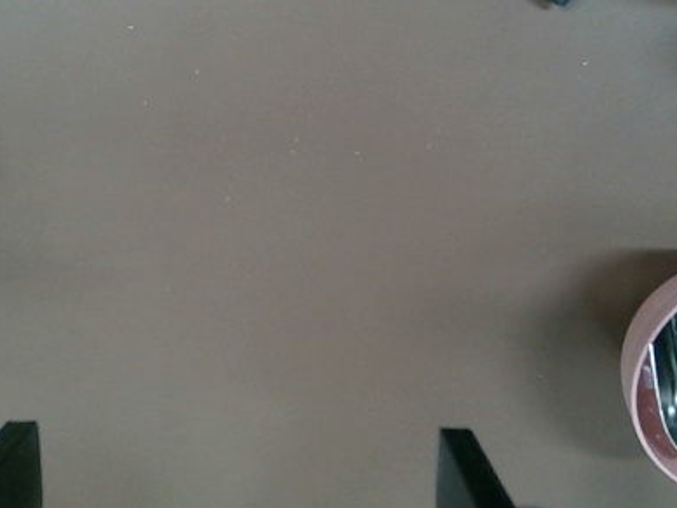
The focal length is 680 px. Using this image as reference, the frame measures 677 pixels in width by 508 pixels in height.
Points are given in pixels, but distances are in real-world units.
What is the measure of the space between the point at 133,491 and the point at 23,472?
58.1cm

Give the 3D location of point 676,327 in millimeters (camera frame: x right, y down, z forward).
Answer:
(269, 57, 565)

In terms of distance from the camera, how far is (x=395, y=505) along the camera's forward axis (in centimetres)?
67.6

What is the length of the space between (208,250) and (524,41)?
1.047 ft

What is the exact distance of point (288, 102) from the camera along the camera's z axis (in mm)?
557

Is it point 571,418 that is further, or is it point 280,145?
point 571,418

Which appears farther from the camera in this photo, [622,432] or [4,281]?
[622,432]

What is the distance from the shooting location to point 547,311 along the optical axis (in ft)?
2.02

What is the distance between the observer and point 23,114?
0.56 m

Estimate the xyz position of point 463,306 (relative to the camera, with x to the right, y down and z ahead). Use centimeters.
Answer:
(10.9, 4.5, 61.4)

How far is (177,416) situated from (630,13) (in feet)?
1.74

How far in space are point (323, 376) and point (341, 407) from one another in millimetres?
36

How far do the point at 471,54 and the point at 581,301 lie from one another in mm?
236

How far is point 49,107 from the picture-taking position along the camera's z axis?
21.95 inches

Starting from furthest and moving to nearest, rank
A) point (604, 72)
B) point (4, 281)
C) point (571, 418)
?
1. point (571, 418)
2. point (4, 281)
3. point (604, 72)

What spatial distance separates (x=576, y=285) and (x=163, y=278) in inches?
14.37

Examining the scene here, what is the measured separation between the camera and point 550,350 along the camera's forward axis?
62.6cm

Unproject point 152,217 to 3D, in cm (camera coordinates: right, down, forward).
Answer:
(-16.5, -3.3, 58.8)

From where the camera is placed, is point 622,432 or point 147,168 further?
point 622,432

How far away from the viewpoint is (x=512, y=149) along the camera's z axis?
57.0 cm

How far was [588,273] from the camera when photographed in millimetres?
604

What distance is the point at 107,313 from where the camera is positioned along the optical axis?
0.62 meters

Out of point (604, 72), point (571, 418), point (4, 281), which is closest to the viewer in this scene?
point (604, 72)
